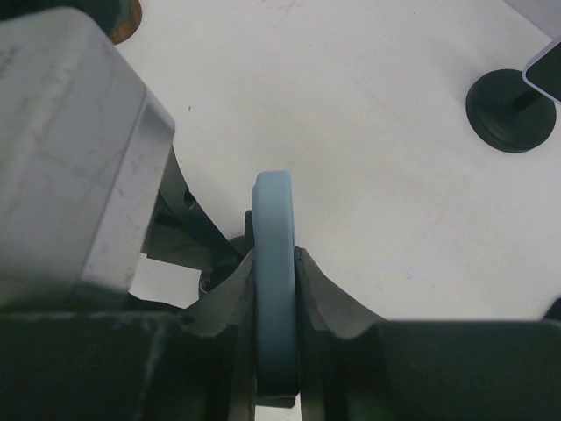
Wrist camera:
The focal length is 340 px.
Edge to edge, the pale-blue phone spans 1.2 centimetres.
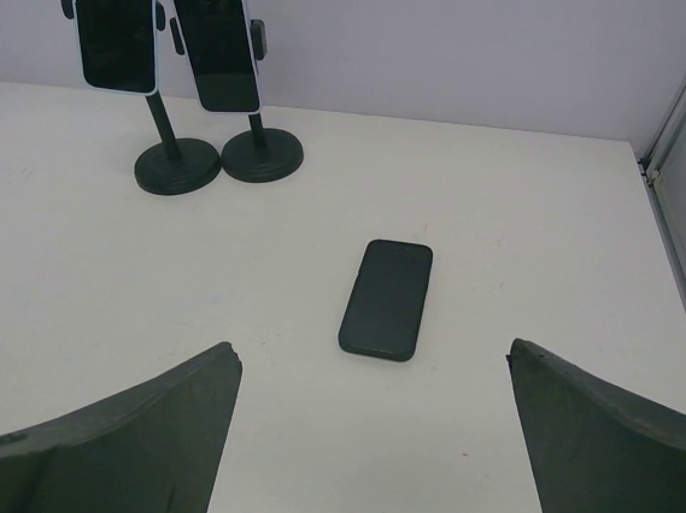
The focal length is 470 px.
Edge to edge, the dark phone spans 7.7 centimetres.
